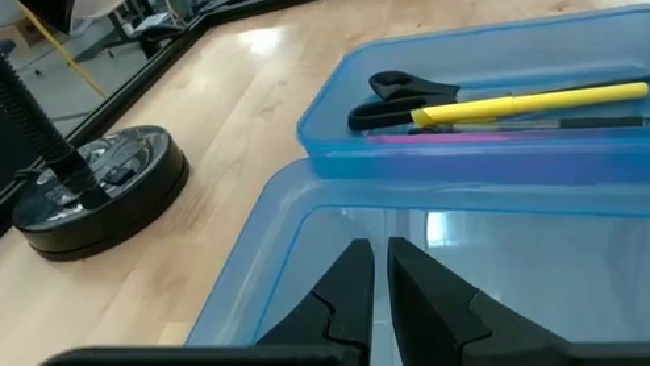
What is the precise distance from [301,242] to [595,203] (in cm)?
15.5

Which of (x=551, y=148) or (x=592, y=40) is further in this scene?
(x=592, y=40)

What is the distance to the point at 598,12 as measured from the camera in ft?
0.912

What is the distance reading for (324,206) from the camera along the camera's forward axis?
0.858 ft

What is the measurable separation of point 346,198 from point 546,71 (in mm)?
184

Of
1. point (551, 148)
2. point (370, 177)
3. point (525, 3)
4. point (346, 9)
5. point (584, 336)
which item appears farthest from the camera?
point (346, 9)

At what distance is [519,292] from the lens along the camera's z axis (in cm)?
18.6

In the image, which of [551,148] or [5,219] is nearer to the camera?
[551,148]

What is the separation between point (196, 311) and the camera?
23.9cm

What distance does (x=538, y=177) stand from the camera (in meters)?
0.223

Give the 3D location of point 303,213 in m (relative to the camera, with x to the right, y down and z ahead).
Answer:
(-0.013, 0.019, 0.259)

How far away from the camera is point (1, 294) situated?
30.4cm

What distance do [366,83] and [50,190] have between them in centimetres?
26.6

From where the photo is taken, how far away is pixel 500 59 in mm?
323

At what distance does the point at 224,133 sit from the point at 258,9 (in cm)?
37.4

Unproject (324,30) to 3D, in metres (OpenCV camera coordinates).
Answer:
(-0.001, -0.192, 0.536)

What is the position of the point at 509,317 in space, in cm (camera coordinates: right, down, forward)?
(2.8, 2.1, 6.5)

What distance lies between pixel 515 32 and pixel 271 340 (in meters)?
0.320

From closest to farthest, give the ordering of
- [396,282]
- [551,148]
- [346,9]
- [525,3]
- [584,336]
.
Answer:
1. [396,282]
2. [584,336]
3. [551,148]
4. [525,3]
5. [346,9]

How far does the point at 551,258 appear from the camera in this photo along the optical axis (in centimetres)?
19.3

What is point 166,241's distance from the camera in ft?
0.968

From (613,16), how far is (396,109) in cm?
15.5
